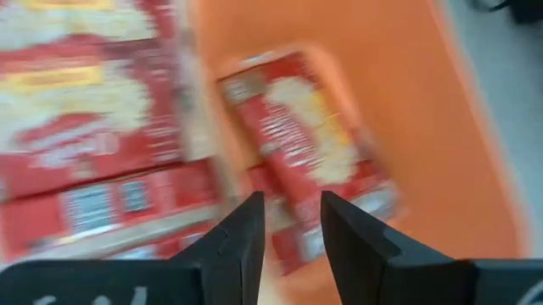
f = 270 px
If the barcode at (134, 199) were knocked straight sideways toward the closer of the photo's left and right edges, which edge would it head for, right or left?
Left

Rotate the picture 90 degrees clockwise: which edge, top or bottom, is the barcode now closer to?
Top

